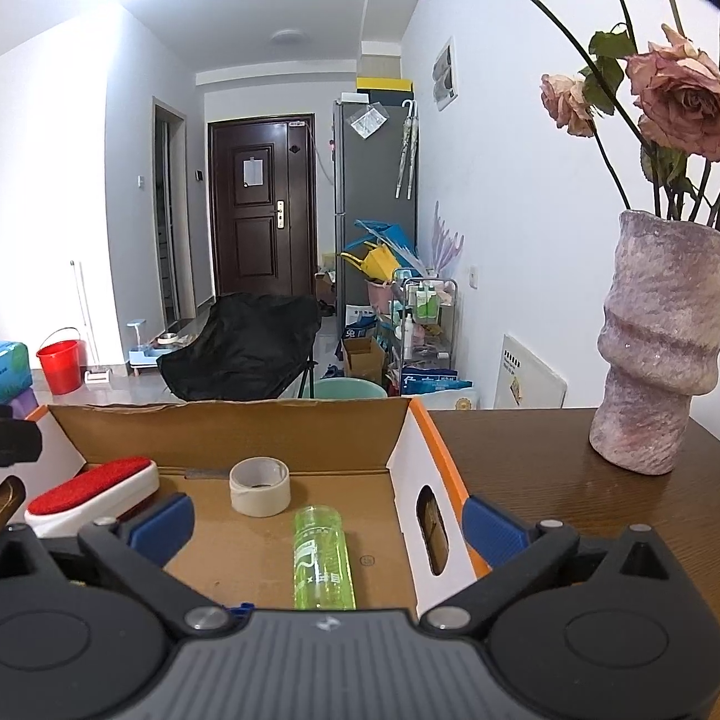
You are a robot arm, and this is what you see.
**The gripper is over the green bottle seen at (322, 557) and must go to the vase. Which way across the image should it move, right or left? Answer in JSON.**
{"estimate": "right"}

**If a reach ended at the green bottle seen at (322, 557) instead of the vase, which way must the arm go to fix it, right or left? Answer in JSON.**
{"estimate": "right"}

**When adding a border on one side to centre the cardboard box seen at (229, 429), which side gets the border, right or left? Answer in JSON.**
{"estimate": "left"}

